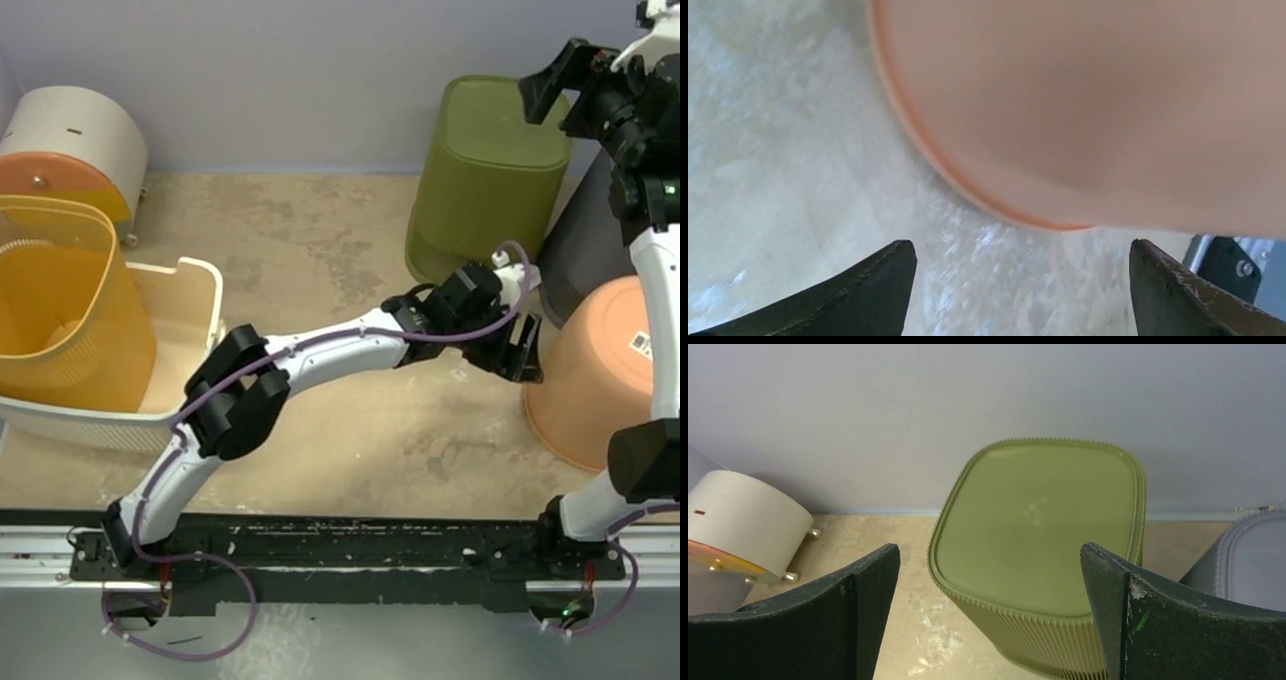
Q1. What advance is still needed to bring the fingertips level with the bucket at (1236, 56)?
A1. 2.5 centimetres

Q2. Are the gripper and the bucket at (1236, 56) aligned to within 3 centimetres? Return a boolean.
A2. false

